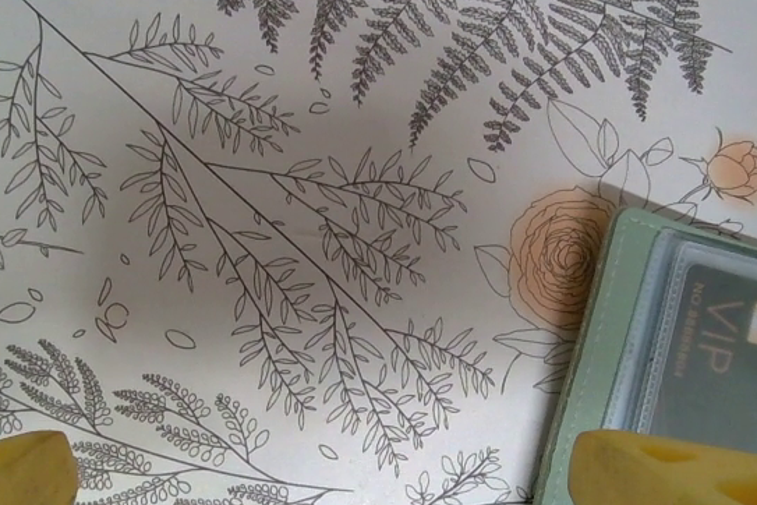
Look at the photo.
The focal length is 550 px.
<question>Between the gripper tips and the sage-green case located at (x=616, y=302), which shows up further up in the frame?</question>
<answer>The sage-green case located at (x=616, y=302).</answer>
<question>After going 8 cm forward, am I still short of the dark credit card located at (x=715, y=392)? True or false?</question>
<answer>False.</answer>
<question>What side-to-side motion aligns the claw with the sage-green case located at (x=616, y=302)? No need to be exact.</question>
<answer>0.07 m to the right.</answer>
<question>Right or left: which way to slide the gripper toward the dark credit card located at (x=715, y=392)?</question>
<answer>Right.</answer>
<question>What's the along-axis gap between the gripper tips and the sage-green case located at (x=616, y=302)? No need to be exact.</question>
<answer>Roughly 0.05 m.</answer>
